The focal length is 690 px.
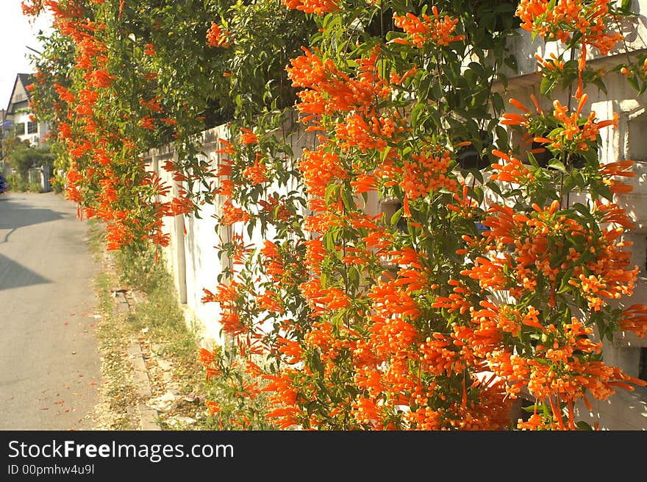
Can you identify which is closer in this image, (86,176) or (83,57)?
(83,57)

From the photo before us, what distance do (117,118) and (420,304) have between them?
620 cm

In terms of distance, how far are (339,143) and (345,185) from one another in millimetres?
158

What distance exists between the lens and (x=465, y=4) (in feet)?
7.27

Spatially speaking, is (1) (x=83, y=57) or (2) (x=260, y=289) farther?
(1) (x=83, y=57)

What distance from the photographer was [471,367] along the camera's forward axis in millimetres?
2166

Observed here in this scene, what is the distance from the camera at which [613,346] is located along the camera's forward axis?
2016mm

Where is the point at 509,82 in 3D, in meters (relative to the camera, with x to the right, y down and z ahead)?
(0.61, -0.52, 2.26)

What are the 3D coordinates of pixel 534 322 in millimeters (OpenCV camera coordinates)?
(513, 199, 1683)

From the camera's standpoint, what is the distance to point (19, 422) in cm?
579

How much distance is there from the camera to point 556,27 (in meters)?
1.64

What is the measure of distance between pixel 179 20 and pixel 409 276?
3.90 metres

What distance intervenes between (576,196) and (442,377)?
702 mm

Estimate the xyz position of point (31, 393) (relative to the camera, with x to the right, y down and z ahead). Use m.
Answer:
(-2.74, 1.43, 6.47)

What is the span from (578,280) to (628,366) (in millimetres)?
509

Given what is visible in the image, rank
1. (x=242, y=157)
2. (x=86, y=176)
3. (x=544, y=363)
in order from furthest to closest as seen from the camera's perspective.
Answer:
(x=86, y=176), (x=242, y=157), (x=544, y=363)

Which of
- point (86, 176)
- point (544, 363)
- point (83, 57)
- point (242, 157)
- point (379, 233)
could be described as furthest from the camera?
point (86, 176)

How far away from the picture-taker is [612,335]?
179cm

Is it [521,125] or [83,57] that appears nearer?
[521,125]

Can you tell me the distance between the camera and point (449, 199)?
2051 millimetres

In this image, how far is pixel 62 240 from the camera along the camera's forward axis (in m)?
17.5

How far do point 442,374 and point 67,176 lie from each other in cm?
1047
